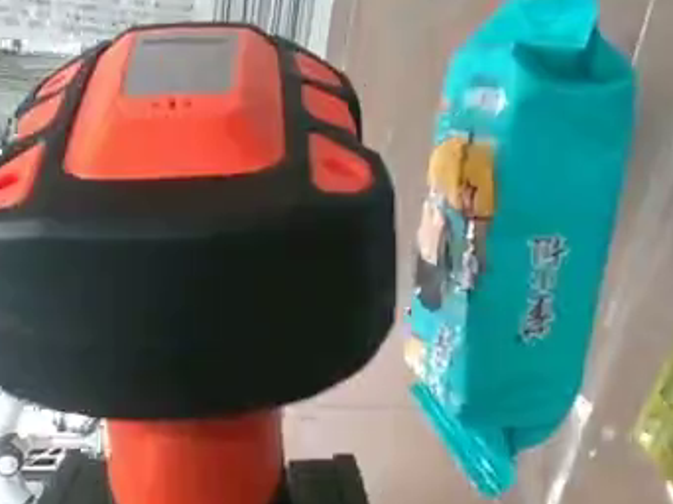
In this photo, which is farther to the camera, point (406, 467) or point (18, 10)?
point (406, 467)

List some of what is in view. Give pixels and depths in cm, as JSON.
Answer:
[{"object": "red-trimmed black barcode scanner", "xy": [180, 215], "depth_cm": 8.1}]

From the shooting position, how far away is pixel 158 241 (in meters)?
0.08

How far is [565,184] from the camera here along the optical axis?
0.599 feet

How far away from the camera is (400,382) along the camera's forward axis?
56.0 cm

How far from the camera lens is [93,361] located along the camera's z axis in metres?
0.08

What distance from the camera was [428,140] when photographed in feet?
1.77

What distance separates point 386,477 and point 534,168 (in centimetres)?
43.9

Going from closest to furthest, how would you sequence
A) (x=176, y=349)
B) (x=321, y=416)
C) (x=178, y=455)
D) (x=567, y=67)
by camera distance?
(x=176, y=349)
(x=178, y=455)
(x=567, y=67)
(x=321, y=416)

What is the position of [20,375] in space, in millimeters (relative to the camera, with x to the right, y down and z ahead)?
(-36, 14, 84)

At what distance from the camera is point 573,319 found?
0.635ft

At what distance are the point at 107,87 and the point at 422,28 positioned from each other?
48.6 centimetres

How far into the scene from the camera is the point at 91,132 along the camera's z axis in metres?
0.10

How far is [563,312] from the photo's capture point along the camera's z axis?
0.19 m

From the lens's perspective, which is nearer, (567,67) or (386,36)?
(567,67)

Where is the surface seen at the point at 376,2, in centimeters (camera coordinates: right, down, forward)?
(3.3, -21.3, 65.7)
